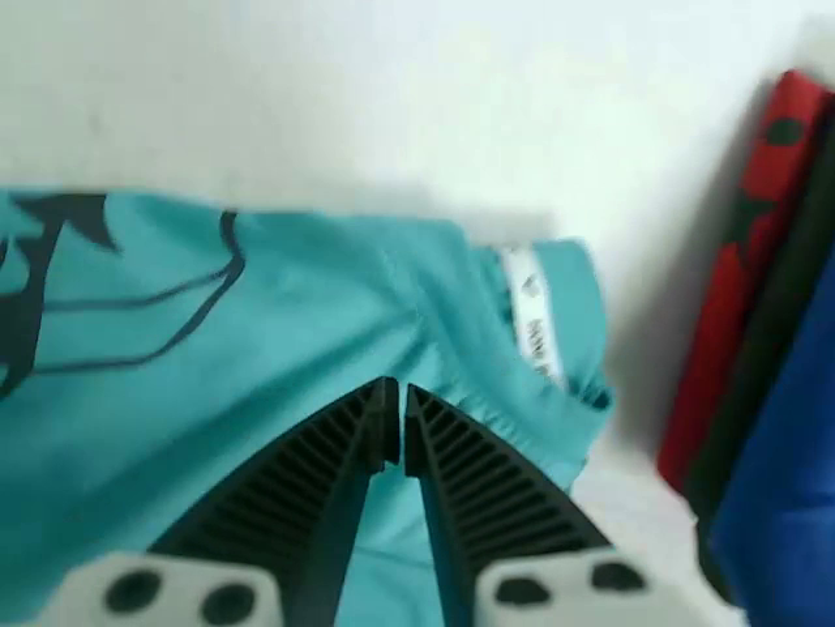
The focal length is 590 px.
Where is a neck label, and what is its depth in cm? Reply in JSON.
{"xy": [534, 320], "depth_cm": 17.8}
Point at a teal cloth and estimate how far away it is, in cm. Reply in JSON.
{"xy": [195, 352], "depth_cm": 18.2}
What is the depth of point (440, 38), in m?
0.173
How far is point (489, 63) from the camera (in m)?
0.175
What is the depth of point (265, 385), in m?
0.182
